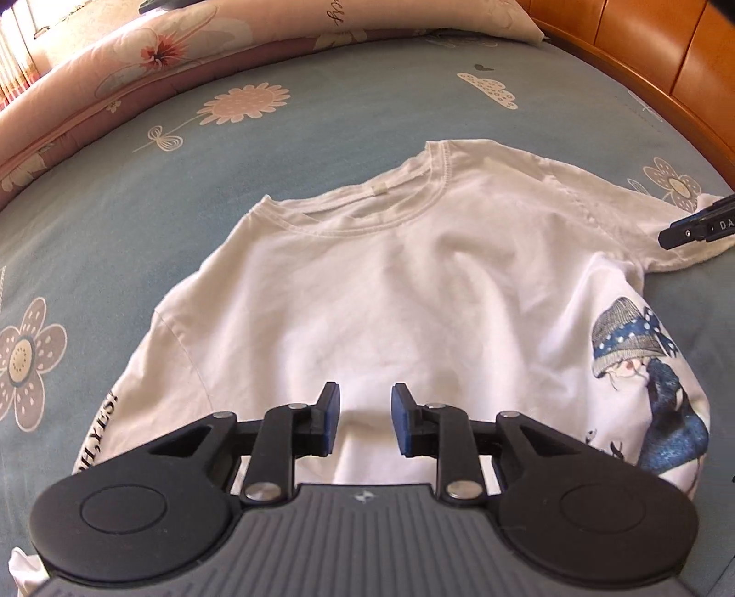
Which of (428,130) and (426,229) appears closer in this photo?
(426,229)

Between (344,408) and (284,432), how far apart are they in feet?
0.449

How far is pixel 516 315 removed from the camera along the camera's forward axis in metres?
0.253

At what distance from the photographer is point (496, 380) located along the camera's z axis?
0.750 feet

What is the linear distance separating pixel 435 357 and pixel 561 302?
0.125 metres

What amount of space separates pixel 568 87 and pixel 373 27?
1.377 feet

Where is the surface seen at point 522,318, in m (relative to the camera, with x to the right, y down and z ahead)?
(0.125, 0.006, 0.252)

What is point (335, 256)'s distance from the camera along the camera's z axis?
0.929 feet

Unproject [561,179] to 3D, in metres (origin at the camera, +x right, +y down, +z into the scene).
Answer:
(0.225, -0.150, 0.324)

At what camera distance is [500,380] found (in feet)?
0.749

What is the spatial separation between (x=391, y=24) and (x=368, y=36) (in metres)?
0.059

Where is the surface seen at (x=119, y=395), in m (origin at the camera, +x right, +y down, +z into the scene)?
(-0.196, 0.067, 0.217)

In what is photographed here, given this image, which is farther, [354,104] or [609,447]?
[354,104]

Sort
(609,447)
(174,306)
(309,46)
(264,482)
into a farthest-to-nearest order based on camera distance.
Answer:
(309,46), (174,306), (609,447), (264,482)

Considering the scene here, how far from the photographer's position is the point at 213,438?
0.081 m

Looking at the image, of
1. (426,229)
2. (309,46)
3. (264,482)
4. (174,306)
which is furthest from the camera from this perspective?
(309,46)

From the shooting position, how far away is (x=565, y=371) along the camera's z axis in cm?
22.8

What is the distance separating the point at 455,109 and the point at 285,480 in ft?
1.600

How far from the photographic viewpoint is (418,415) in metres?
0.111

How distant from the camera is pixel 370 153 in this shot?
0.356 m

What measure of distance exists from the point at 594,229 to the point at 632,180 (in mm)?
187

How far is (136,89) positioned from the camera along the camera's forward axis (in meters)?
0.437

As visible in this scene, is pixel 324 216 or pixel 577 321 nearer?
pixel 577 321
